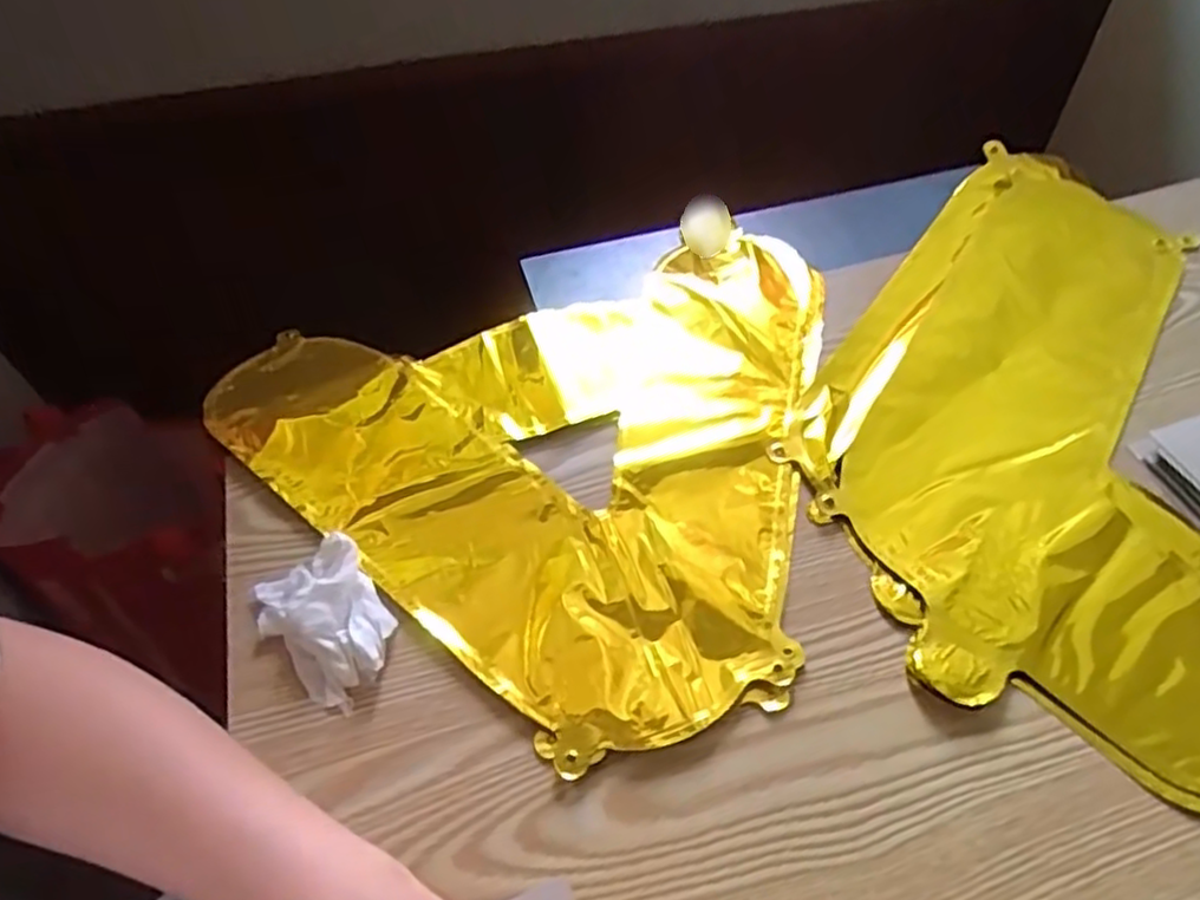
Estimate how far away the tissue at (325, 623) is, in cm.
39.6
